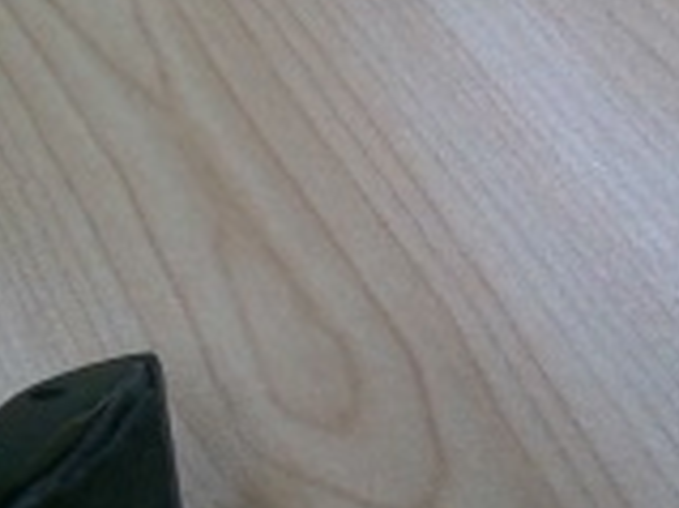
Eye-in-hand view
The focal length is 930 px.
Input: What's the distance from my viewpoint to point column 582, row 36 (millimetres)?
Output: around 125 millimetres
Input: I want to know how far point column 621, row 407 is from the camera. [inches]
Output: around 3.8 inches
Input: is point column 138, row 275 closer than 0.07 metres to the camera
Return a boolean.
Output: false
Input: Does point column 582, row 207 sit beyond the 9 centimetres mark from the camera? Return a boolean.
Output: true
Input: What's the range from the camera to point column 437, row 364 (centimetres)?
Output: around 10.4 centimetres
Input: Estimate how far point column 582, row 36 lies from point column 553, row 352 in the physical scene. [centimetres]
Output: around 4.8 centimetres
